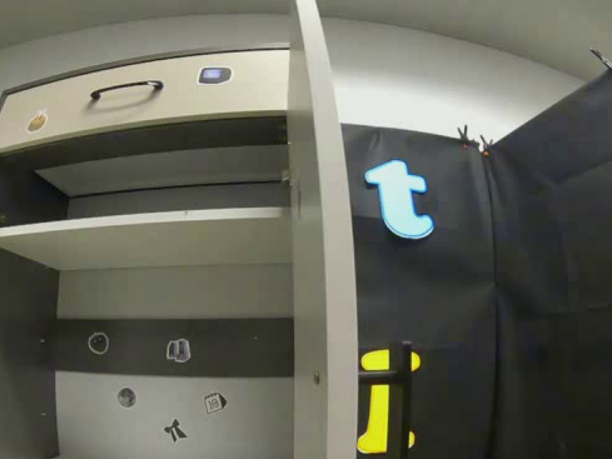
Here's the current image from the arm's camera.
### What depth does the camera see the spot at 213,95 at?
0.529 m

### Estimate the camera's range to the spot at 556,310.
0.877 m

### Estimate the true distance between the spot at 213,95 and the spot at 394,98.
1.187 m

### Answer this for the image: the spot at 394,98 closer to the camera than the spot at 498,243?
no

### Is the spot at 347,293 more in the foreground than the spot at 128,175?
yes

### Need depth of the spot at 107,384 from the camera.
0.643 m

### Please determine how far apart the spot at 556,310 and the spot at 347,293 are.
0.956 m

